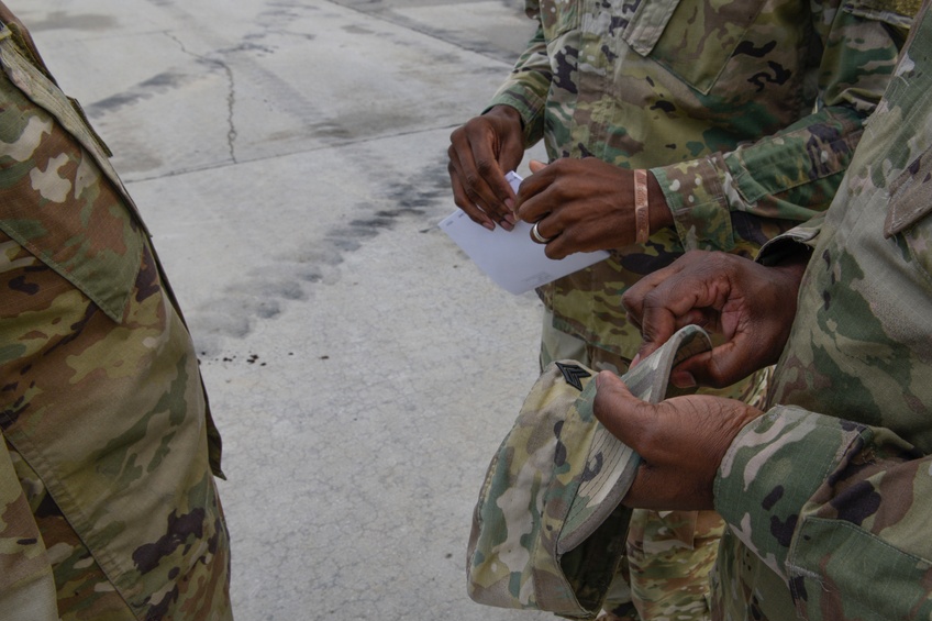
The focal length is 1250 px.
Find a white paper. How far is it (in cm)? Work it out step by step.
Location: (511, 252)
Endpoints: (439, 225), (606, 258)
Span in the image = sqrt((606 - 439)**2 + (258 - 225)**2) = 170 px
Actual span ~ 20.2 cm
Depth = focal length * actual span / span in the image = 1250 * 20.2 / 170 = 148.5 cm
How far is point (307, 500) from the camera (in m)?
1.961
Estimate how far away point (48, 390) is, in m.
1.089
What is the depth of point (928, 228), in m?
0.965
